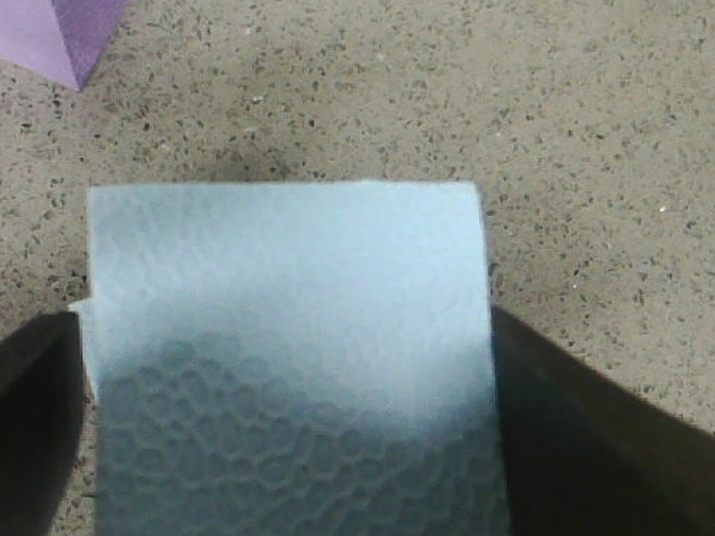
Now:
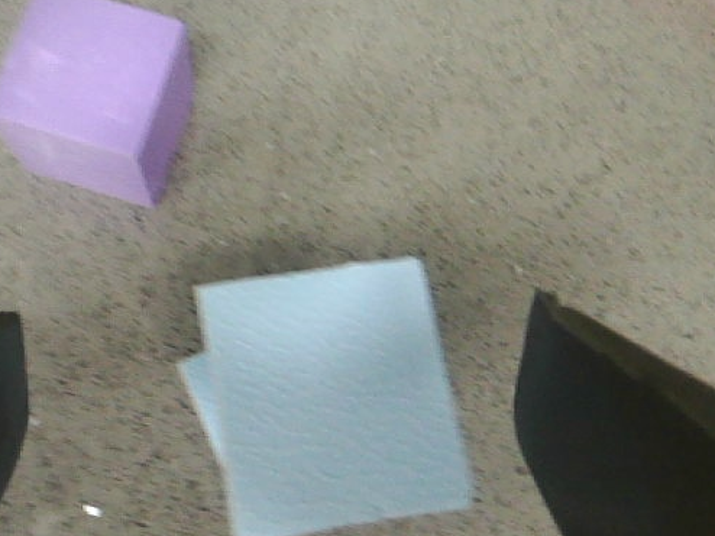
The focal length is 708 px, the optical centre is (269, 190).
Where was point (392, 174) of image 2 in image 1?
[402, 91]
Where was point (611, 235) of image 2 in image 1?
[665, 204]
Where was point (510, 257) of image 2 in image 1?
[537, 215]
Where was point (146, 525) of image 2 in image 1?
hidden
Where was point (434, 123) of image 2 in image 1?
[463, 33]
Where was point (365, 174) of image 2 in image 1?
[366, 86]
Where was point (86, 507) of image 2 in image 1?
out of view
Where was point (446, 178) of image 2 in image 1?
[469, 106]
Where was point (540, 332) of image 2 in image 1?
on the gripper
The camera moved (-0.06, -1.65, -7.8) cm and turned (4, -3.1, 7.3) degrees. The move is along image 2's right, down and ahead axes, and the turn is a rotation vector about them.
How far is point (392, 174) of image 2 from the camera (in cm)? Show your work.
Match in image 1: (402, 91)
Lens distortion: small
Corrected for the turn = (402, 91) rotated by (-4, 3.1, -7.3) degrees = (430, 122)
Parallax in y = 122 − 174 = -52 px
Pixels from centre = 122 − 190 = -68 px
Depth = (focal length × move down − pixels from centre × move ahead) / parallax = (708 × (-1.65) − (-68) × (-7.8)) / (-52) = (-1168.2 − 530.4) / (-52) = -1698.6 / (-52) = 32.7 cm
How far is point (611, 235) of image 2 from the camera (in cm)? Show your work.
Match in image 1: (665, 204)
Lens distortion: small
Corrected for the turn = (665, 204) rotated by (-4, 3.1, -7.3) degrees = (719, 200)
Parallax in x = 719 − 611 = 108 px
Pixels from centre = 719 − 269 = 450 px
Depth = (focal length × move right − pixels from centre × move ahead) / parallax = (708 × (-0.06) − 450 × (-7.8)) / 108 = (-42.48 − (-3510)) / 108 = 3467.52 / 108 = 32.1 cm
